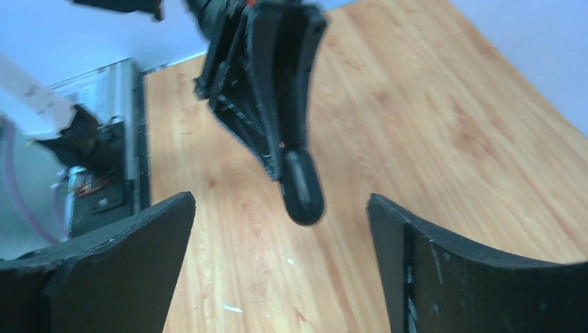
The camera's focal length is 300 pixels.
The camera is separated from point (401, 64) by 59 cm.
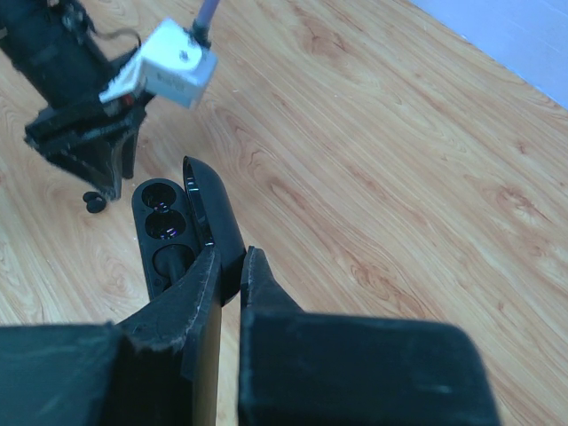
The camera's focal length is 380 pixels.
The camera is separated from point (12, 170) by 41 cm.
